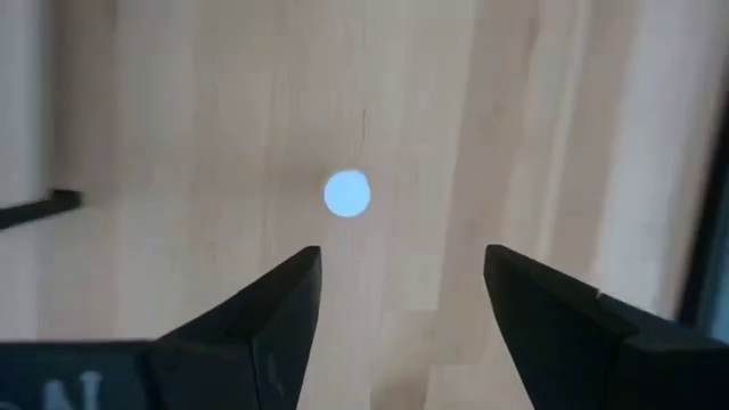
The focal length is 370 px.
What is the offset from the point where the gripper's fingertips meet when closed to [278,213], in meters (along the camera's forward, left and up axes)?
(0.153, 0.071, 0.011)

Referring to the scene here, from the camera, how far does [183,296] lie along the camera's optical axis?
0.258 m

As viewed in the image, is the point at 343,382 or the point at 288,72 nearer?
the point at 288,72

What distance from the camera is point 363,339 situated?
29.0cm

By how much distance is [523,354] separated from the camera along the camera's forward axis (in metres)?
0.084

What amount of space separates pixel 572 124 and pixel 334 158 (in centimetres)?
19.6

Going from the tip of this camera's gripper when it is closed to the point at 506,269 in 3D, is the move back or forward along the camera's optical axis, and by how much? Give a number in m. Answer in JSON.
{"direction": "back", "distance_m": 0.017}

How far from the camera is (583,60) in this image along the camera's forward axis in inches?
11.46

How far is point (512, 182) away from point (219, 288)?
237mm

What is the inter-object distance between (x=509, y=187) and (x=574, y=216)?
68 millimetres

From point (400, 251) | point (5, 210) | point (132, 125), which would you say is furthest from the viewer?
point (400, 251)

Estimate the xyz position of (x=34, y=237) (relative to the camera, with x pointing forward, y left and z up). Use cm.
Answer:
(23.4, 21.1, -2.2)

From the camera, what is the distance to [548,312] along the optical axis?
75mm

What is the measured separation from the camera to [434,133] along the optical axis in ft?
0.906

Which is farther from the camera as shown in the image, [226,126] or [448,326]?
[448,326]

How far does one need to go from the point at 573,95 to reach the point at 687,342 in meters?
0.285

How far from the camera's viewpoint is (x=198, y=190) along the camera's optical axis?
0.819ft

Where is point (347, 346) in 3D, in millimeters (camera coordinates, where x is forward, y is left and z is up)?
(288, 13, -112)

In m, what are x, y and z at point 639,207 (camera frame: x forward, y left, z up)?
(0.322, -0.243, -0.004)

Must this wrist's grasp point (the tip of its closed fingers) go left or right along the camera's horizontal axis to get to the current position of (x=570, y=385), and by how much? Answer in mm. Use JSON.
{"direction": "right", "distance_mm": 28}

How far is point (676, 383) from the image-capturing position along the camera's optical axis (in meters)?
0.048

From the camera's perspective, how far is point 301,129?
0.843ft

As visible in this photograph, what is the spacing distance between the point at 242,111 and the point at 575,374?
0.776 feet

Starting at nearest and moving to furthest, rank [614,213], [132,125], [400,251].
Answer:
[132,125] < [400,251] < [614,213]

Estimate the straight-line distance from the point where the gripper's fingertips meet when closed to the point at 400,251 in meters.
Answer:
0.177

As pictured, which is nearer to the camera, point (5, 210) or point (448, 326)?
point (5, 210)

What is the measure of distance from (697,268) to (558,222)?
15.2 centimetres
